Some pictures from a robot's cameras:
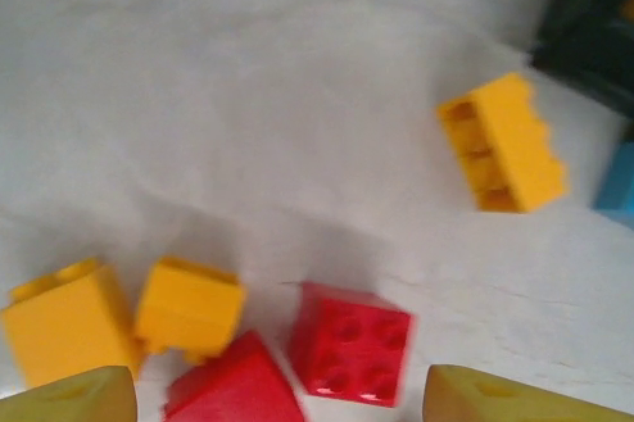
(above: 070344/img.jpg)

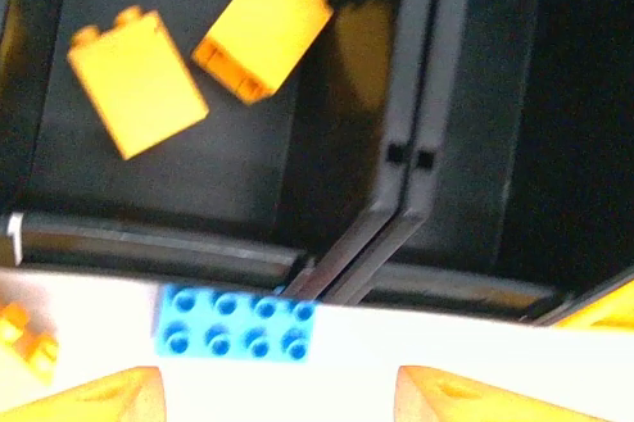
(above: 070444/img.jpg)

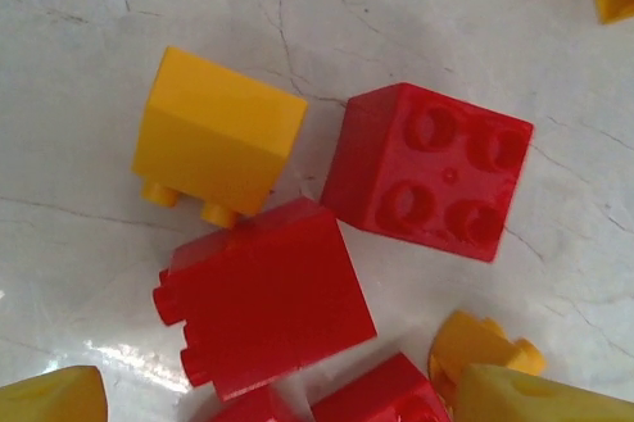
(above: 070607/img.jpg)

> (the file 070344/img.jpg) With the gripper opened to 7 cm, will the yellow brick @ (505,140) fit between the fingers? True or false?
true
